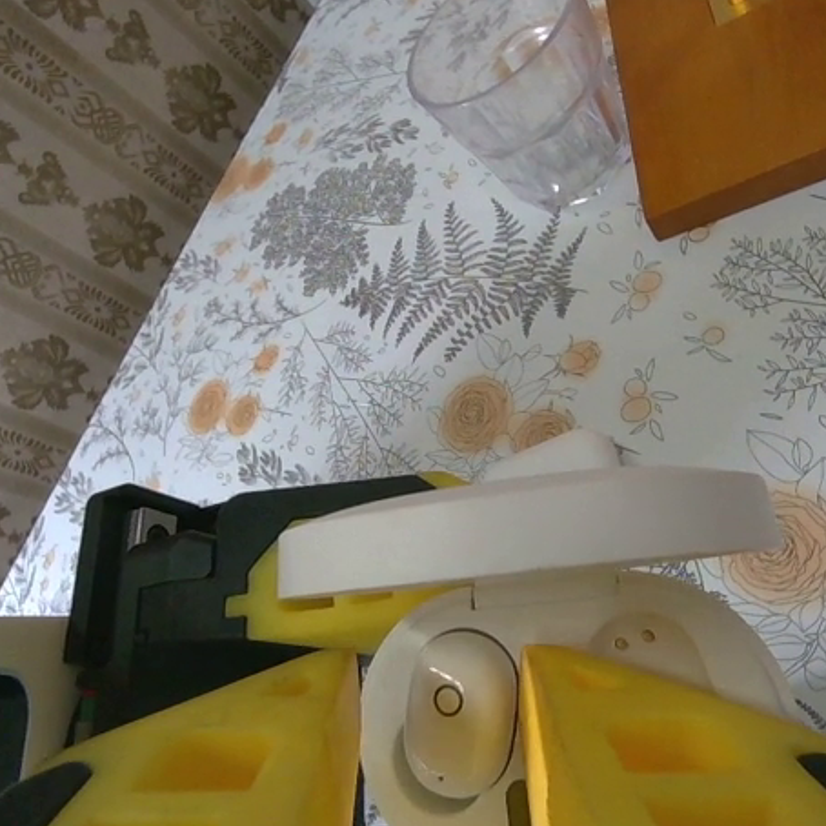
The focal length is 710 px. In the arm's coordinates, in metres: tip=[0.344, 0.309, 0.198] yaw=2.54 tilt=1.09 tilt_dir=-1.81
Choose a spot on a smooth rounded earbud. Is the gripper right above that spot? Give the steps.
Smooth rounded earbud: at (464, 681)
Going straight down, the gripper lands at: (458, 687)
Gap right in the image ≈ 0.001 m
Gap up in the image ≈ 0.001 m
Image right, in the arm's axes = (cos(yaw), sin(yaw)) = (cos(2.54), sin(2.54)) = (-0.824, 0.566)
Image up, in the arm's axes = (-sin(yaw), cos(yaw)) = (-0.566, -0.824)
Move = gap right · image right + gap up · image up = 0.001 · (-0.824, 0.566) + 0.001 · (-0.566, -0.824) = (-0.001, 0.000) m
New position = tip + move = (0.344, 0.309) + (-0.001, 0.000) = (0.343, 0.309) m
Distance to move = √((-0.001)² + 0.000²) = 0.001 m
Lined up (within 0.02 m)? 0.001 < 0.02, so yes
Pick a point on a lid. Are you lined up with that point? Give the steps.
Lid: at (617, 517)
Going straight down, the gripper lands at: (458, 687)
Gap right in the image ≈ 0.034 m
Gap up in the image ≈ 0.009 m
Image right, in the arm's axes = (cos(yaw), sin(yaw)) = (cos(2.54), sin(2.54)) = (-0.824, 0.566)
Image up, in the arm's axes = (-sin(yaw), cos(yaw)) = (-0.566, -0.824)
Move = gap right · image right + gap up · image up = 0.034 · (-0.824, 0.566) + 0.009 · (-0.566, -0.824) = (-0.033, 0.012) m
New position = tip + move = (0.344, 0.309) + (-0.033, 0.012) = (0.311, 0.321) m
Distance to move = √((-0.033)² + 0.012²) = 0.035 m
Lined up (within 0.02 m)? 0.035 ≥ 0.02, so no
